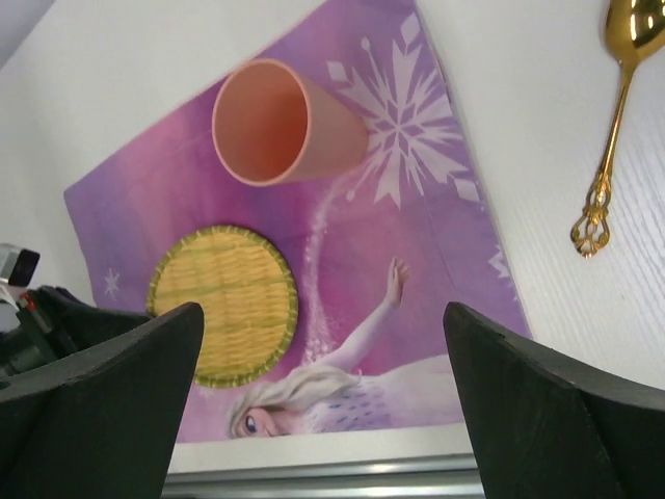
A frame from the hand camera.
Input: Verify: the gold spoon near 617,116 has smaller depth from the camera than the plate near 223,305.
Output: Yep.
Input: Next: the spot at 489,116 or the spot at 193,278, which is closer to the camera?
Output: The spot at 489,116.
Input: Which lies at a shorter distance from the camera: the spot at 239,224 or the cup near 276,123?
Output: The cup near 276,123.
Input: What's the z-distance of the spot at 440,415 from the camera?
Output: 38.1 cm.
Input: what's the gap in depth from the spot at 123,467 to the spot at 216,44
Output: 35.4 cm.
Input: At what distance from the camera does the spot at 297,100 appear?
Output: 36.0 cm.
